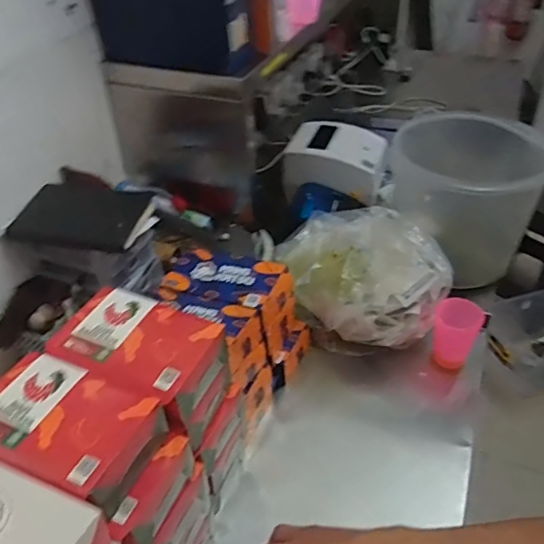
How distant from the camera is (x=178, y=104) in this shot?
103.3 centimetres

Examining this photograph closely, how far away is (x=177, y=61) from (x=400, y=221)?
497mm

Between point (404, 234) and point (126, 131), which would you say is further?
point (126, 131)

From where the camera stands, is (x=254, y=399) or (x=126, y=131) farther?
(x=126, y=131)

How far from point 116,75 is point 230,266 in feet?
1.511

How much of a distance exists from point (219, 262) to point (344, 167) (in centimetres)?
44.5

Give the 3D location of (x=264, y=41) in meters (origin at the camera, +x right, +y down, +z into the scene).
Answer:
(-0.014, -0.428, 0.995)

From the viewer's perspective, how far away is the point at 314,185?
4.116 ft

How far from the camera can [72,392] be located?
56.2 centimetres

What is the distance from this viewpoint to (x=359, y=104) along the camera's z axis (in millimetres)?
1867

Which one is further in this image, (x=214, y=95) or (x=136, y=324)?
(x=214, y=95)

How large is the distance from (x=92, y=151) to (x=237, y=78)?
324mm

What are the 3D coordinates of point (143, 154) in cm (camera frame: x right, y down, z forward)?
(-27.5, -25.2, 114.6)

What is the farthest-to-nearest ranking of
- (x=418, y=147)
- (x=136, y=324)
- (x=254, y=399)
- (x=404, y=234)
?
1. (x=418, y=147)
2. (x=404, y=234)
3. (x=254, y=399)
4. (x=136, y=324)

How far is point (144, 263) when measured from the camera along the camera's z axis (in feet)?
3.332

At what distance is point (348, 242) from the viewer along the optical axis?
1059mm

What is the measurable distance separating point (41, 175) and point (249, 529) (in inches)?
27.47

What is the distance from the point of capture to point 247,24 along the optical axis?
0.949 meters

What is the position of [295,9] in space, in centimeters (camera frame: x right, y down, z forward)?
(5.1, -56.8, 115.9)

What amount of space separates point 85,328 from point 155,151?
58.5 centimetres

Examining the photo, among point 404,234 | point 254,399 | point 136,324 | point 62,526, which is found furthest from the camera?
point 404,234

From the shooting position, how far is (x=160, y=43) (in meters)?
0.947

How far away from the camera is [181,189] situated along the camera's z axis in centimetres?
114.7
